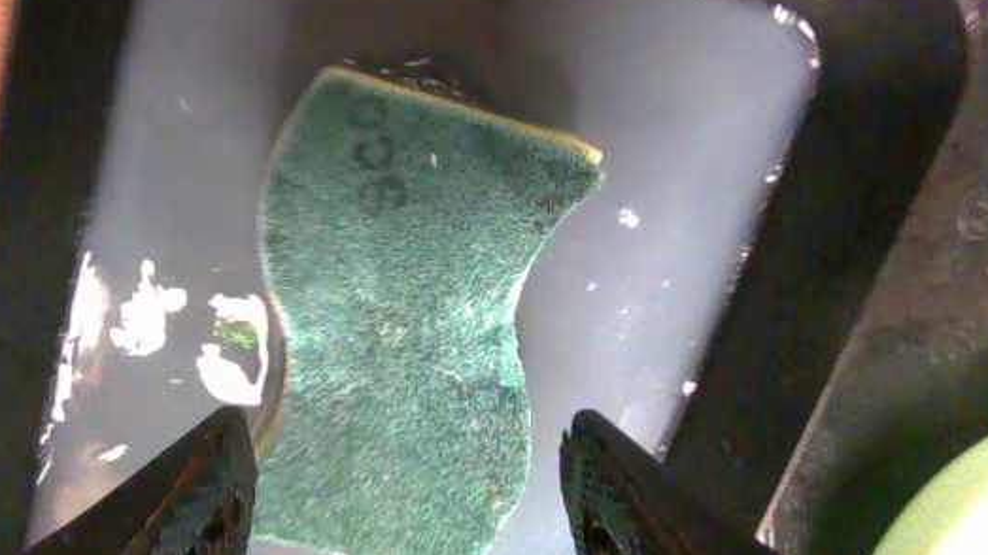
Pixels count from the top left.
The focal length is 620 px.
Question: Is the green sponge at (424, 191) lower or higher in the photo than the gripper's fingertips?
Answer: In the photo, the green sponge at (424, 191) appears higher than the gripper's fingertips.

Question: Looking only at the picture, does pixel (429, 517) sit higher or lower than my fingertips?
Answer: In the picture, pixel (429, 517) appears lower than the fingertips.

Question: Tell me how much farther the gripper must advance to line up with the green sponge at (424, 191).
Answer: 6.3 cm ahead.

